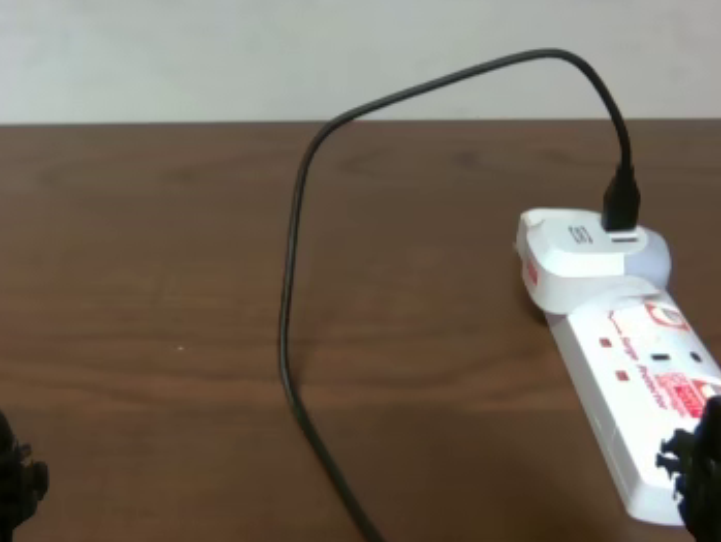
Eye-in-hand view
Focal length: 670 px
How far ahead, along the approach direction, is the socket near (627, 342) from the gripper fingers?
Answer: About 7.6 inches.
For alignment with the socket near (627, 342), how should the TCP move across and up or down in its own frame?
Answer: Right by 5.3 inches, down by 4.4 inches.
